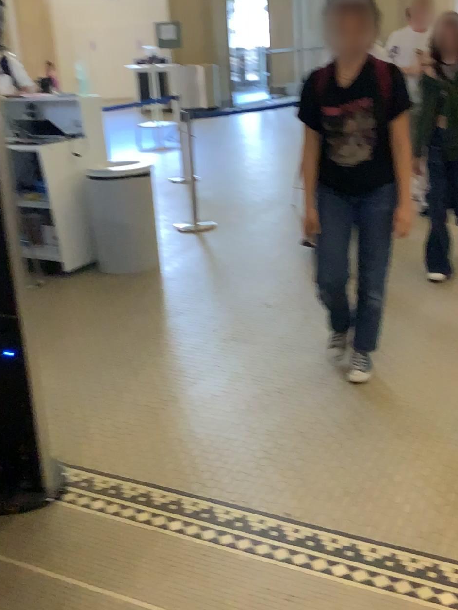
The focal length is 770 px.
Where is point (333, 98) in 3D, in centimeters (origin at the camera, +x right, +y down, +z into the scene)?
(43, -85, 310)

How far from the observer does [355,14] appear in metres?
2.94

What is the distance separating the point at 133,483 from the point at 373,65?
187 cm

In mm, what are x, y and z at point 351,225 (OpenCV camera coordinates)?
(531, -346, 3318)

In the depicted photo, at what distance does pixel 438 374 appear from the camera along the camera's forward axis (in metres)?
3.47

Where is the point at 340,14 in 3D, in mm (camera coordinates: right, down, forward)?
(439, -1145, 2963)

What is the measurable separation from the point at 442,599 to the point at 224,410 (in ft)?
4.37

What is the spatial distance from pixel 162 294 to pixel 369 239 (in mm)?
1763

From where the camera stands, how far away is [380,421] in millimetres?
3114

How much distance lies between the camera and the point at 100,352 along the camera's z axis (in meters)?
3.95

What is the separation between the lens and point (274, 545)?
2.43 meters

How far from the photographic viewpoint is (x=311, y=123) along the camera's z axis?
10.5ft

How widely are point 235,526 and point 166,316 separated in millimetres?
2005

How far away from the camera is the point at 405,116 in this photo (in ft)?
11.4

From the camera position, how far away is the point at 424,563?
7.55ft

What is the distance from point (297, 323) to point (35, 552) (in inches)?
81.8

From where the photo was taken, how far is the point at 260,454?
2940 millimetres
